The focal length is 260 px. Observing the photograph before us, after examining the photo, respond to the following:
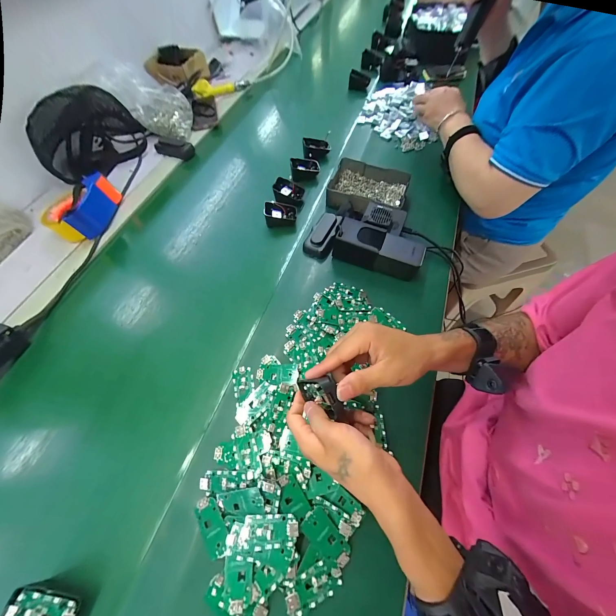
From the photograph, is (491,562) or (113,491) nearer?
(491,562)

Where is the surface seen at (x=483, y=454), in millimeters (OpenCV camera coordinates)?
(249, 209, 369)

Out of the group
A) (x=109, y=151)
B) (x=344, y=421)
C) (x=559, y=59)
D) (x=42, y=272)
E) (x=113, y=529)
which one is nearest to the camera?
(x=344, y=421)

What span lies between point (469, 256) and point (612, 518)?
1.969ft

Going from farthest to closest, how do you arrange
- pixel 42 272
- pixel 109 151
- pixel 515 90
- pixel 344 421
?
pixel 109 151 → pixel 42 272 → pixel 515 90 → pixel 344 421

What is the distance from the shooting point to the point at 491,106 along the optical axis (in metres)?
0.497

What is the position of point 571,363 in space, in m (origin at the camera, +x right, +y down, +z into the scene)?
(0.262, 0.055, 0.258)

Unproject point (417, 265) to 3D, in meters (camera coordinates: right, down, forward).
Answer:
(0.190, -0.074, 0.450)

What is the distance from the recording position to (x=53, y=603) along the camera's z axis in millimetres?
285

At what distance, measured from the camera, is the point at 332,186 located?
56.4 centimetres

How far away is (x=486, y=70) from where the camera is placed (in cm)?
62.0

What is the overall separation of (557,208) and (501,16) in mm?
417

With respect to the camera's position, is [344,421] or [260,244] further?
[260,244]

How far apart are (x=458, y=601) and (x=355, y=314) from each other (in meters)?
0.323

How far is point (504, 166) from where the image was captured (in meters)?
0.442

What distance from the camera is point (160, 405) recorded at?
2.078 ft

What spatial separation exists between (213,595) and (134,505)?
373 millimetres

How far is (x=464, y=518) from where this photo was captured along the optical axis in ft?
1.204

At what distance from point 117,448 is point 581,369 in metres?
0.791

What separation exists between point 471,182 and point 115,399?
892 millimetres

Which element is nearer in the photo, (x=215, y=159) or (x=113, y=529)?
(x=113, y=529)

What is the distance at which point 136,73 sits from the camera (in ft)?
2.286

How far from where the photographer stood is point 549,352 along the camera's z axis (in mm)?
304
